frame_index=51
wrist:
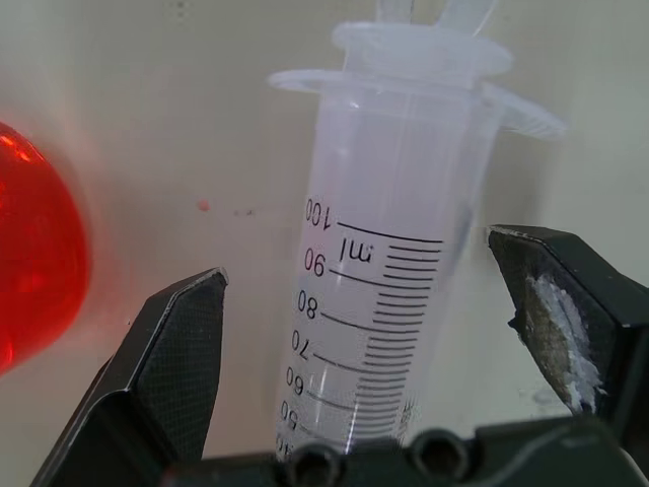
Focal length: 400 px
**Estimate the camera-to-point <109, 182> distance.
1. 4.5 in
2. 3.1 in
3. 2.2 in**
1

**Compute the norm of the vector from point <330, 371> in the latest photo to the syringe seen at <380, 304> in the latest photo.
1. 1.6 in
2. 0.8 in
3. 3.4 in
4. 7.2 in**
2

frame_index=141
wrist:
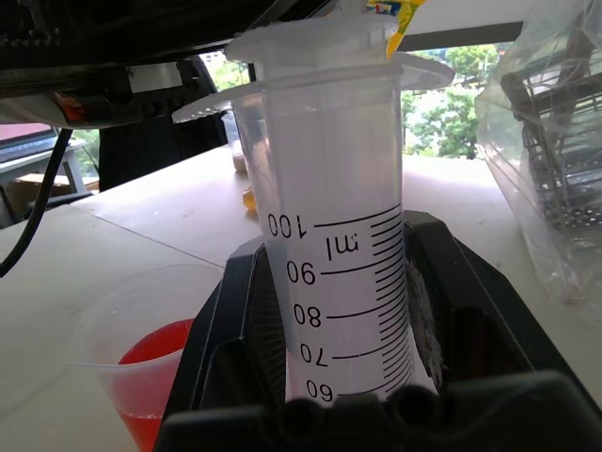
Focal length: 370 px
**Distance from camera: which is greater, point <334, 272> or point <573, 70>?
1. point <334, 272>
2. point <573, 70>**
2

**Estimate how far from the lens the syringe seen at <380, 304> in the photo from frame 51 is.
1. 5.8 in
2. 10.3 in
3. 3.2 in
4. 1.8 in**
3

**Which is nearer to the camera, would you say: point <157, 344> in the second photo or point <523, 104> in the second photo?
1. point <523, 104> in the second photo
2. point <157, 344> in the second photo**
2

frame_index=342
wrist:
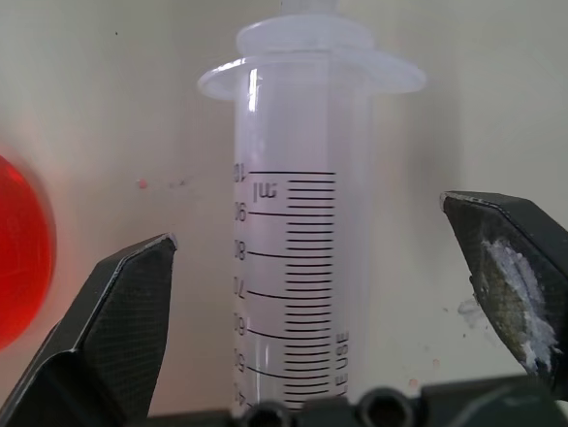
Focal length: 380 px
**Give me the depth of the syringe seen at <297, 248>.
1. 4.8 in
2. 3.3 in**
2

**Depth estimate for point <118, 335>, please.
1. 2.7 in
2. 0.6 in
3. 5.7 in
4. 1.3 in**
1

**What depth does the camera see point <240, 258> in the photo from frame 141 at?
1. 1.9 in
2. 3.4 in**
2

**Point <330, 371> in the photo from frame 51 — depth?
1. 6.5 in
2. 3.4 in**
2

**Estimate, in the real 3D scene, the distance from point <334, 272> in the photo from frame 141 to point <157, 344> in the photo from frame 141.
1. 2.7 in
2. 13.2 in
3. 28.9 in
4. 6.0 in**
4

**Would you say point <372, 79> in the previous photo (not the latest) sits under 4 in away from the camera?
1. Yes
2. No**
1

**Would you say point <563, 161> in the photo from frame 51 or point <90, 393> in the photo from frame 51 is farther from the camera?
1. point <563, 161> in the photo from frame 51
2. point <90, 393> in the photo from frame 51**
1

